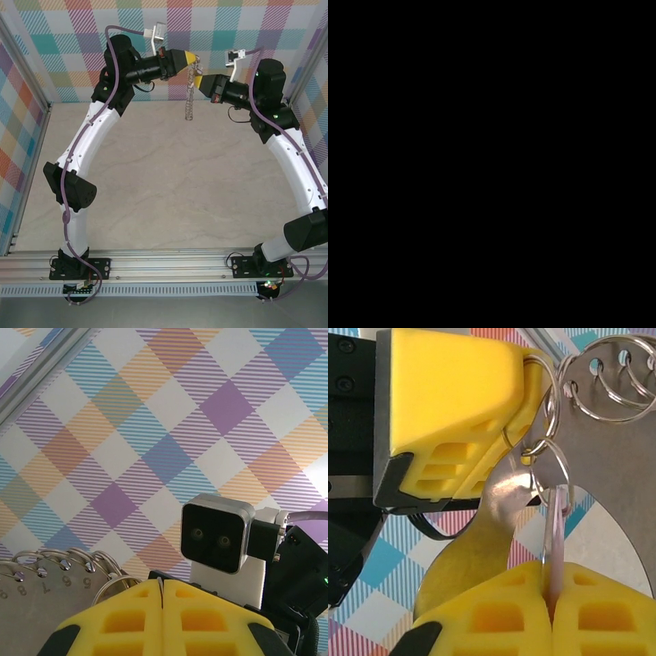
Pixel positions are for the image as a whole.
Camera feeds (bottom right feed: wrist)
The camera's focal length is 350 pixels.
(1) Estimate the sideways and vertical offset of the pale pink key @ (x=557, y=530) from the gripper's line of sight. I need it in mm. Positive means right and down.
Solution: +1, -23
